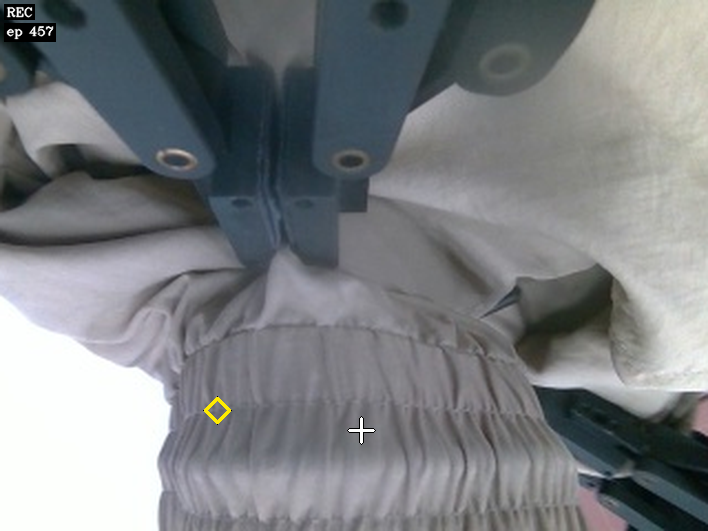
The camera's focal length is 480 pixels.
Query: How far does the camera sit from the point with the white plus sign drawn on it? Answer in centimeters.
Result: It's about 8.4 centimeters away.
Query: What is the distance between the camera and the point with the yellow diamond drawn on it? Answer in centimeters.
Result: 9.2 centimeters, roughly.
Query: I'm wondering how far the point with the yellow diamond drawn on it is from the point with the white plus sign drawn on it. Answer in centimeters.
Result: Looks like 2.9 centimeters.
